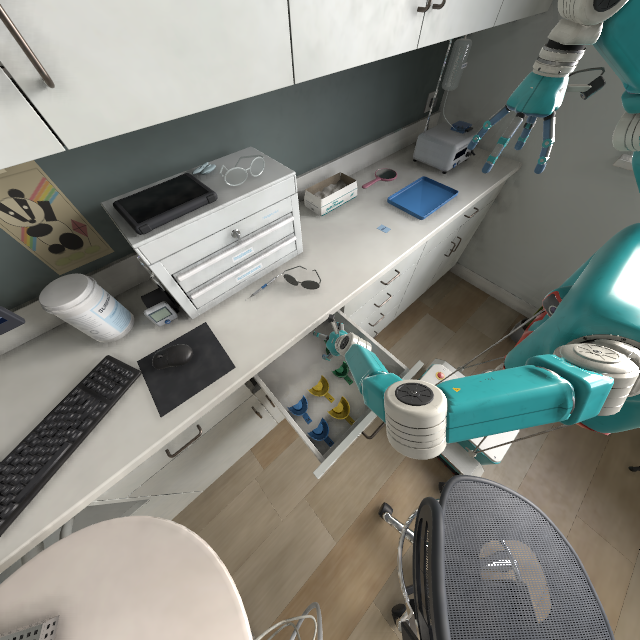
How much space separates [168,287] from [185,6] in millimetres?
525

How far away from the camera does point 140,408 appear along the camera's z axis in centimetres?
64.2

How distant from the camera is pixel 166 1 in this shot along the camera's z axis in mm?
338

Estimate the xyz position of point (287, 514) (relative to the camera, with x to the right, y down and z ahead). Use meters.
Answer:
(-0.156, 0.935, 1.177)

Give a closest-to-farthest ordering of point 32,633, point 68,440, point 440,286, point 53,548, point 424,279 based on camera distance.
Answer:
1. point 32,633
2. point 53,548
3. point 68,440
4. point 424,279
5. point 440,286

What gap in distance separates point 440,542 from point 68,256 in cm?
115.6

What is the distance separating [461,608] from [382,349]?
0.661m

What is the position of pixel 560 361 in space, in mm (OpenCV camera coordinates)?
(397, 69, 404)

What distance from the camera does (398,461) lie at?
129.0cm

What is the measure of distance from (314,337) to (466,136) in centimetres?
124.9

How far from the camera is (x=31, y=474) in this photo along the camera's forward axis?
0.551m

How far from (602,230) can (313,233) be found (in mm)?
1482

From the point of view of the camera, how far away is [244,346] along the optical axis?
737mm

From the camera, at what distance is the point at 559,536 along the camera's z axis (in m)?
0.693

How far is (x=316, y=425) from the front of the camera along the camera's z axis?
777 mm

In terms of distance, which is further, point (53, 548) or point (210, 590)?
point (53, 548)

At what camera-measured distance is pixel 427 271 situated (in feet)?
4.840

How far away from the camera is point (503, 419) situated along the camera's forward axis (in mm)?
370

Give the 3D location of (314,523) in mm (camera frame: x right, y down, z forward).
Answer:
(-26, 962, 1157)

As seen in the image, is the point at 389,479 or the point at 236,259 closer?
the point at 236,259

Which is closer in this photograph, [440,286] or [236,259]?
[236,259]

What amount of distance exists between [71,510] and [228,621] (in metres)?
0.410

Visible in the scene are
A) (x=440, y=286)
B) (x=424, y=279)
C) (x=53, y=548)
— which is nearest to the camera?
(x=53, y=548)
